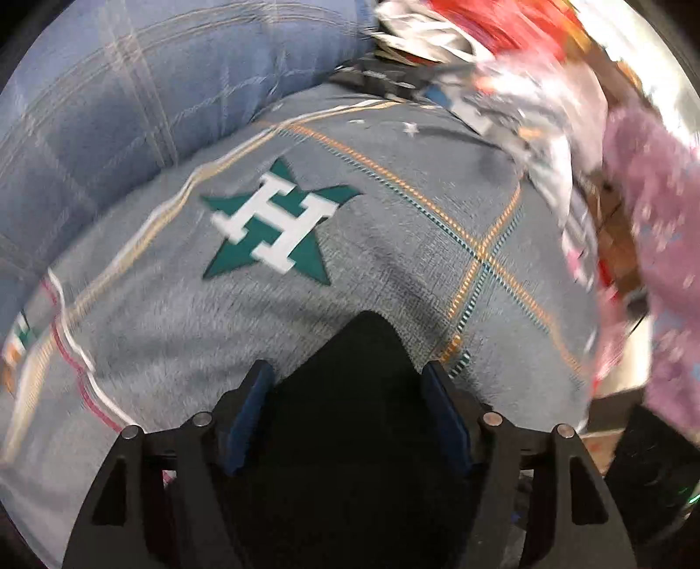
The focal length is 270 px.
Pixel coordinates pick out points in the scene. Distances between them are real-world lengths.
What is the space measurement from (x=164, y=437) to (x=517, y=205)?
11.67 inches

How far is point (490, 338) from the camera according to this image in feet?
0.51

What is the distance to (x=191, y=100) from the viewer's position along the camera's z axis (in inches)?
6.01

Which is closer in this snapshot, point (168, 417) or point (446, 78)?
point (168, 417)

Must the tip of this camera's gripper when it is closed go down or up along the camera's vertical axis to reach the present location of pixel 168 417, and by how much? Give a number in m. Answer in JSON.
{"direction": "down", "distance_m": 0.026}

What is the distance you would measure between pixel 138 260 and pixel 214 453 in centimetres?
13.1

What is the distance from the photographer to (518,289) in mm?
176

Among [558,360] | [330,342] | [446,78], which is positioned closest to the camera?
[330,342]

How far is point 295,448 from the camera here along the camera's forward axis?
98 millimetres

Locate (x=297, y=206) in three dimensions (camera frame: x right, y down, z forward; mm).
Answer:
(-32, -55, 162)

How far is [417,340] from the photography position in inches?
5.68

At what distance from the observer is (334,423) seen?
109 millimetres

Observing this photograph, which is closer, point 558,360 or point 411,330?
point 411,330

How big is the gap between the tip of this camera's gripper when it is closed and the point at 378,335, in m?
0.02

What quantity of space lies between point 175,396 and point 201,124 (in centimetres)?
22.1

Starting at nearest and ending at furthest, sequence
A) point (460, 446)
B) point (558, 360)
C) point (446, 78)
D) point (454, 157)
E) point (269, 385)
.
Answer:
point (460, 446) → point (269, 385) → point (558, 360) → point (454, 157) → point (446, 78)

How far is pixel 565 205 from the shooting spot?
0.803 feet

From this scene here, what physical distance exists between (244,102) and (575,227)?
0.43 m

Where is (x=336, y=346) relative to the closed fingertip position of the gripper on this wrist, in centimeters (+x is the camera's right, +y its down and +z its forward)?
(-0.6, -0.8, 0.4)

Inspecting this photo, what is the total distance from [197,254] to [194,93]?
0.15 meters

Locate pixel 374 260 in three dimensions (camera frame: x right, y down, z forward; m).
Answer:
(0.016, -0.020, 0.157)

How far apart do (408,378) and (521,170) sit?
10.16 inches

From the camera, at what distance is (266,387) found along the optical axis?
0.344ft

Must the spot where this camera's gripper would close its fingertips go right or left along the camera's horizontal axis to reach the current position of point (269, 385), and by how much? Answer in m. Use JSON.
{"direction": "left", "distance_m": 0.035}

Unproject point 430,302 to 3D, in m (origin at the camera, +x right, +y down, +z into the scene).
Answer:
(0.049, 0.005, 0.154)

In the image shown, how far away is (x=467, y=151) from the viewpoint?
0.23m
